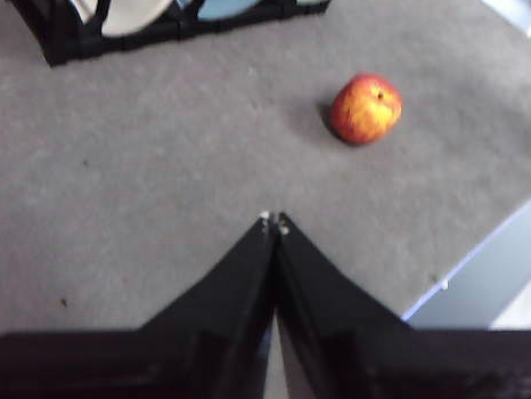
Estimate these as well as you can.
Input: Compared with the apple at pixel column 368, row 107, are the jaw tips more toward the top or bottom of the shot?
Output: bottom
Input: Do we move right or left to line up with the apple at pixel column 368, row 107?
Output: right
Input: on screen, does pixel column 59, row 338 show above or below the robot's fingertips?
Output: below
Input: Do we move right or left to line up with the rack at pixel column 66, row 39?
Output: left
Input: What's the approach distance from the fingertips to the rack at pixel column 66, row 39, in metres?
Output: 0.376m
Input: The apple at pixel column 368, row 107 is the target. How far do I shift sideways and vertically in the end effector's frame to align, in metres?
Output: right 0.097m, down 0.096m
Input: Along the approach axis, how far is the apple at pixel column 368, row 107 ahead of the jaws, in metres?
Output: 0.387m
